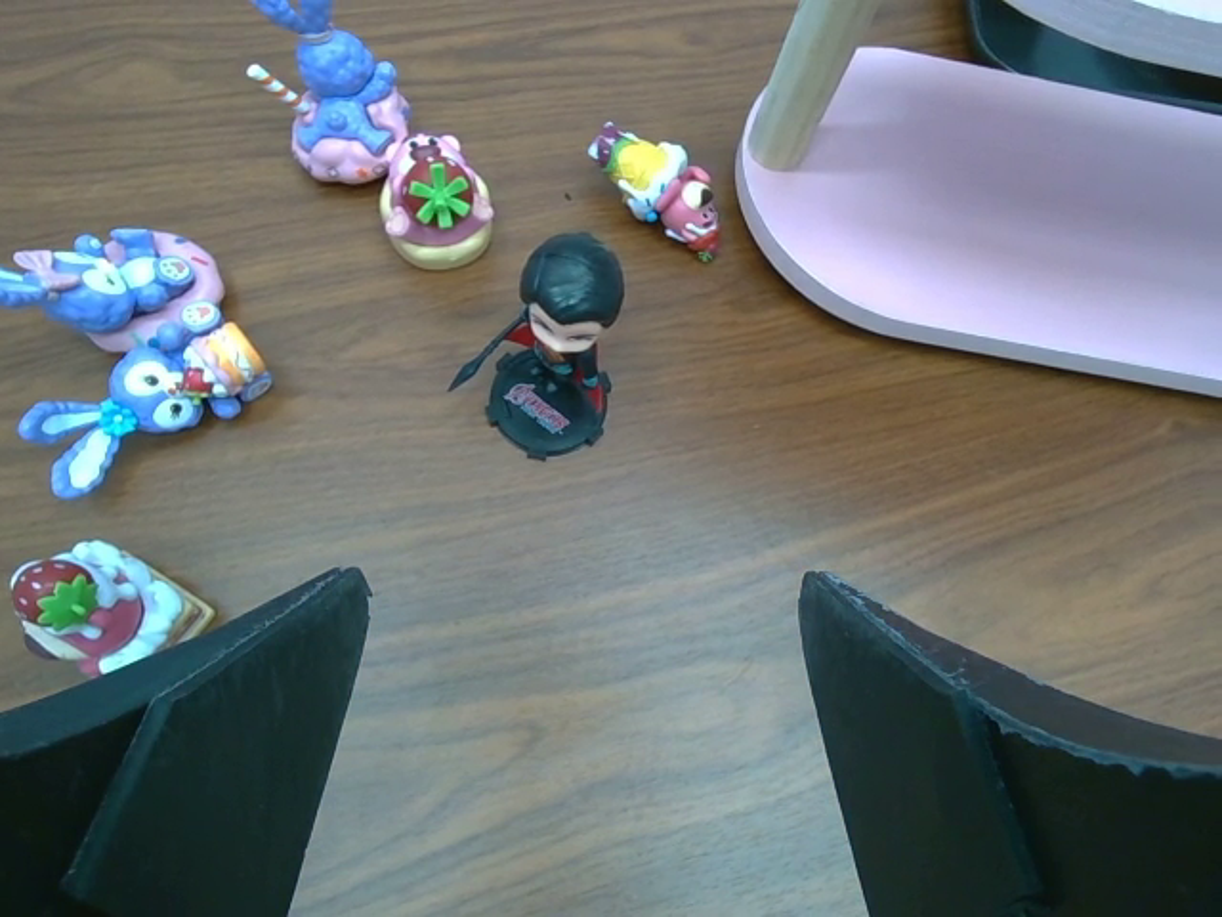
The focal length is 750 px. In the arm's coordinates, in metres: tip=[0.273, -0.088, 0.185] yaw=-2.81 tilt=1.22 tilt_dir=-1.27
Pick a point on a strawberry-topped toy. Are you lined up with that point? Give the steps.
Strawberry-topped toy: pixel (96, 610)
Spot straight below the gripper: (559, 675)
Offset right in the image ~ -0.156 m
Offset up in the image ~ 0.014 m
Image right, in the arm's axes = (cos(yaw), sin(yaw)) = (cos(-2.81), sin(-2.81)) = (-0.946, -0.326)
Image up, in the arm's axes = (-sin(yaw), cos(yaw)) = (0.326, -0.946)
Move = offset right * image right + offset up * image up = -0.156 * (-0.946, -0.326) + 0.014 * (0.326, -0.946) = (0.152, 0.038) m
Target = tip + move = (0.273, -0.088) + (0.152, 0.038) = (0.425, -0.050) m
Length of the move = sqrt(0.152**2 + 0.038**2) = 0.157 m
Lined up (within 0.02 m)? 0.157 >= 0.02, so no
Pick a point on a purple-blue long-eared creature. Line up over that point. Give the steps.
Purple-blue long-eared creature: pixel (96, 295)
Spot straight below the gripper: (559, 675)
Offset right in the image ~ -0.189 m
Offset up in the image ~ 0.138 m
Image right, in the arm's axes = (cos(yaw), sin(yaw)) = (cos(-2.81), sin(-2.81)) = (-0.946, -0.326)
Image up, in the arm's axes = (-sin(yaw), cos(yaw)) = (0.326, -0.946)
Move = offset right * image right + offset up * image up = -0.189 * (-0.946, -0.326) + 0.138 * (0.326, -0.946) = (0.224, -0.069) m
Target = tip + move = (0.273, -0.088) + (0.224, -0.069) = (0.497, -0.157) m
Length of the move = sqrt(0.224**2 + (-0.069)**2) = 0.234 m
Lined up before the move (within 0.02 m)? 0.234 >= 0.02, so no
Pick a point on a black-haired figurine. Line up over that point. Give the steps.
Black-haired figurine: pixel (548, 386)
Spot straight below the gripper: (559, 675)
Offset right in the image ~ -0.009 m
Offset up in the image ~ 0.129 m
Image right, in the arm's axes = (cos(yaw), sin(yaw)) = (cos(-2.81), sin(-2.81)) = (-0.946, -0.326)
Image up, in the arm's axes = (-sin(yaw), cos(yaw)) = (0.326, -0.946)
Move = offset right * image right + offset up * image up = -0.009 * (-0.946, -0.326) + 0.129 * (0.326, -0.946) = (0.051, -0.119) m
Target = tip + move = (0.273, -0.088) + (0.051, -0.119) = (0.324, -0.207) m
Length of the move = sqrt(0.051**2 + (-0.119)**2) = 0.129 m
Lined up before the move (within 0.02 m)? 0.129 >= 0.02, so no
